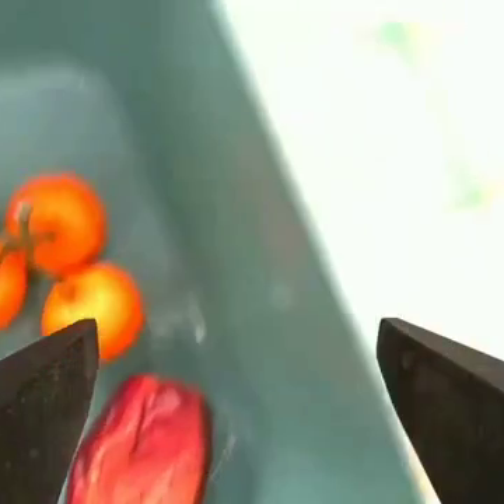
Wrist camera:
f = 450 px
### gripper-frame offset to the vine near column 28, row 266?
9.3 centimetres to the left / 2.4 centimetres down / 10.5 centimetres forward

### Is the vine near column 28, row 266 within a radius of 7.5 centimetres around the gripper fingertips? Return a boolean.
false

